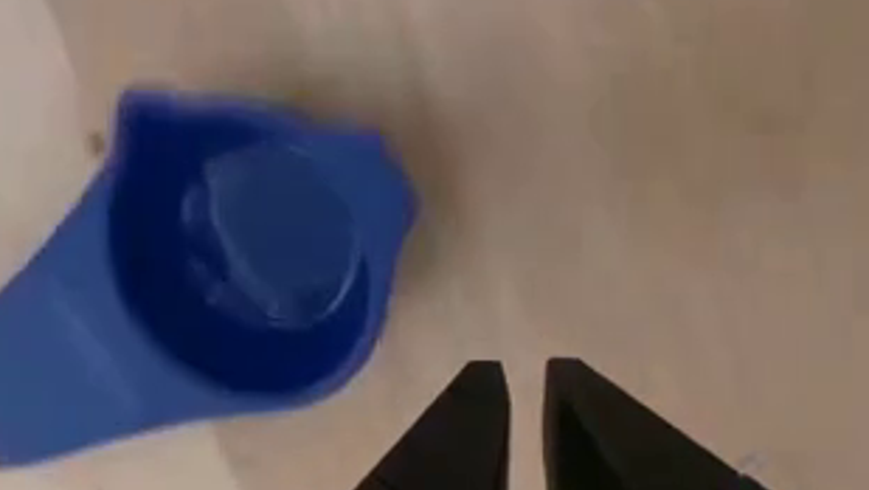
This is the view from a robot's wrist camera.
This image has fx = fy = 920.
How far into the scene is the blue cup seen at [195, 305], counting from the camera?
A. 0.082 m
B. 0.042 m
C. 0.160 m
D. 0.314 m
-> C
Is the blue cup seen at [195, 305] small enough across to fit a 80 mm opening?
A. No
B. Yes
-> B
